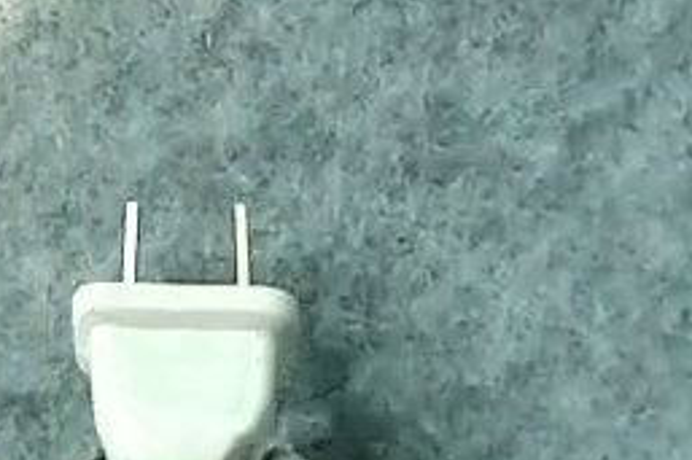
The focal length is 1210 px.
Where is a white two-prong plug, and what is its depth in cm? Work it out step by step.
Pixel: (181, 375)
Endpoints: (98, 433), (273, 433)
Size in pixels = 273 - 98 = 175 px
Real size ≈ 1.8 cm
Distance from the camera = focal length · real size / size in pixels = 1210 · 1.8 / 175 = 12.4 cm
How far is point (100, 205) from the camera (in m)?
0.160
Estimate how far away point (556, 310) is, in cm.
14.9
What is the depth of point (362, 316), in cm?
15.2
